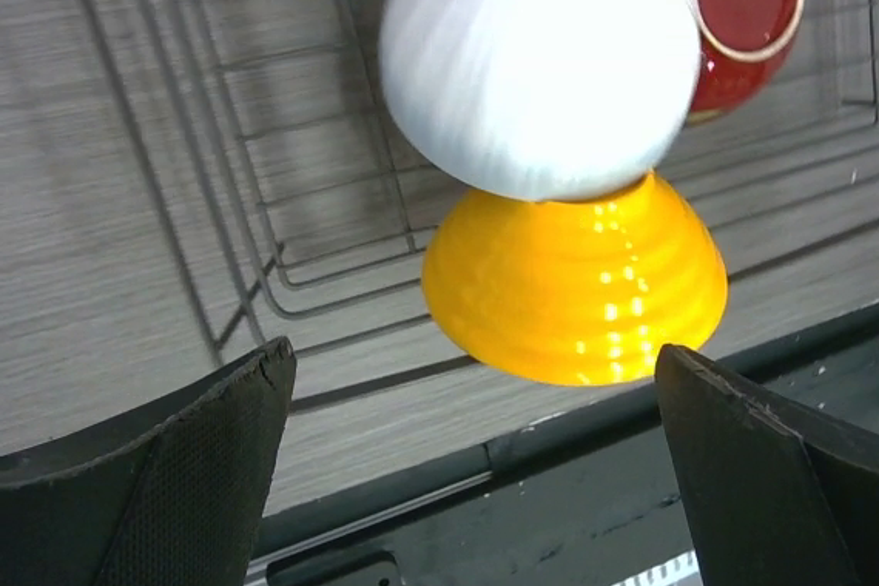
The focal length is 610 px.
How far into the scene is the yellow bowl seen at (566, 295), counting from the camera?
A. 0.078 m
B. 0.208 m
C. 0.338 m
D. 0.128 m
B.
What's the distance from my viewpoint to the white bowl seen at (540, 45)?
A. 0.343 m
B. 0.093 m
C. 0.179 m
C.
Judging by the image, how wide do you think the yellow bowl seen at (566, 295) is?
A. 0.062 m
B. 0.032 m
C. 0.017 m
A.
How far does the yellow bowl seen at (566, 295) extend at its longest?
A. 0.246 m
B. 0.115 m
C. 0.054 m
B.
